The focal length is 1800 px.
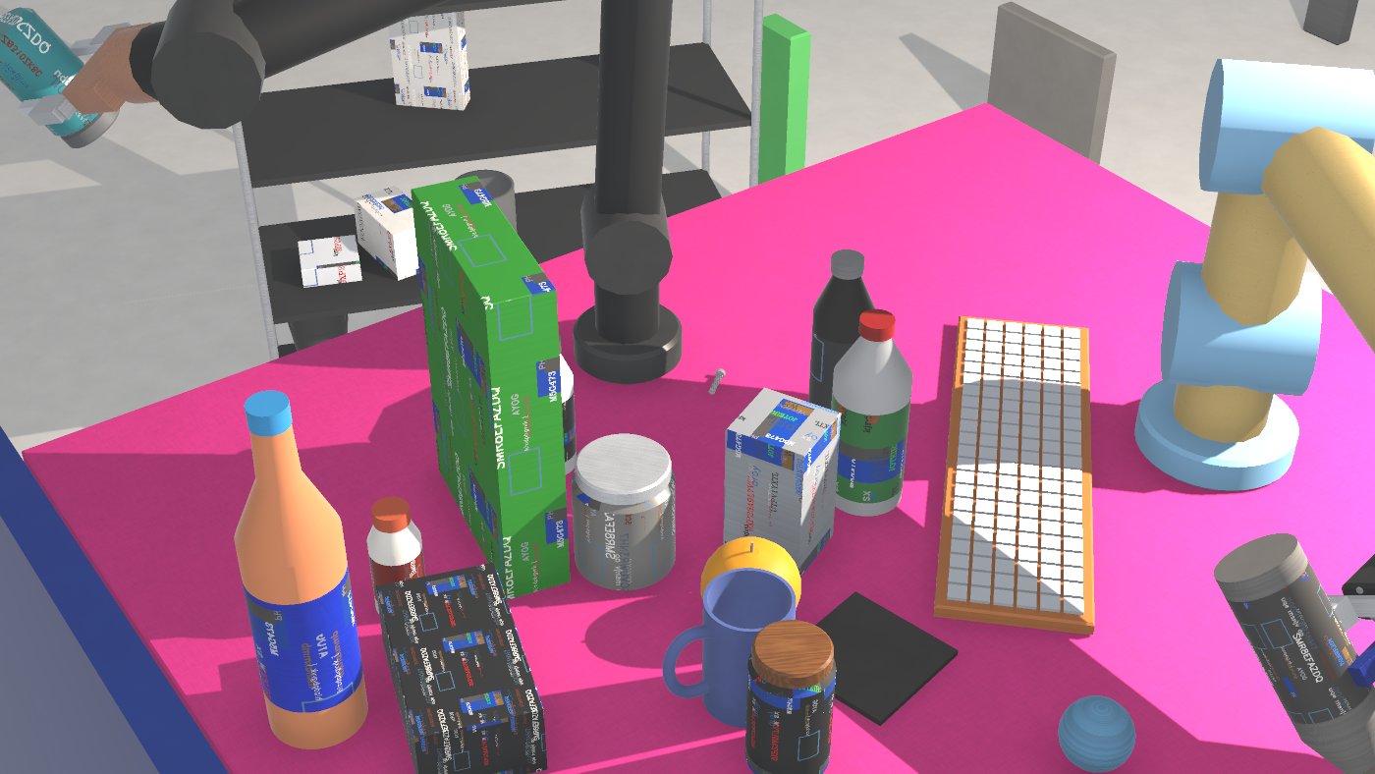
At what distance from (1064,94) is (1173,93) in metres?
0.487

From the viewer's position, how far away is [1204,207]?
11.117 feet

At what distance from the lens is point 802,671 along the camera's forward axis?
1.275 metres

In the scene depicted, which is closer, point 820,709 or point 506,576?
point 820,709

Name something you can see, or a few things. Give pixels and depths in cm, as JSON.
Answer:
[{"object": "jar", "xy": [44, 72], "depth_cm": 153.1}, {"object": "box", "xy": [494, 382], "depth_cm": 137.3}]

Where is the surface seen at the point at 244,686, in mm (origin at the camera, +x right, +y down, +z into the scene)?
(-351, 237, 1426)

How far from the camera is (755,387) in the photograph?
5.738ft

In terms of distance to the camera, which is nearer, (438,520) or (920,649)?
(920,649)

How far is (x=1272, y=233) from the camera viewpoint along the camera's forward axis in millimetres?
1488

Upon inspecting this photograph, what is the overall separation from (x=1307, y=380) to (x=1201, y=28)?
2652mm

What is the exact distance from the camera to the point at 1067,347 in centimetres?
177.6

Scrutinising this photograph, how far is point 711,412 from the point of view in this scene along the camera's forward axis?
1717 mm

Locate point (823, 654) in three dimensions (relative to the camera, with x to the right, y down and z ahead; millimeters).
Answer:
(97, 191, 1288)

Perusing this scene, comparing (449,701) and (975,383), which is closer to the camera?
(449,701)

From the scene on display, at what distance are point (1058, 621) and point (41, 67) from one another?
38.19 inches

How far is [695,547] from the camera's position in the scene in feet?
5.119

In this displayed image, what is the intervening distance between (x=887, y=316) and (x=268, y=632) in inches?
22.32

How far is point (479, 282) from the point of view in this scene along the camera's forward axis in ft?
4.447
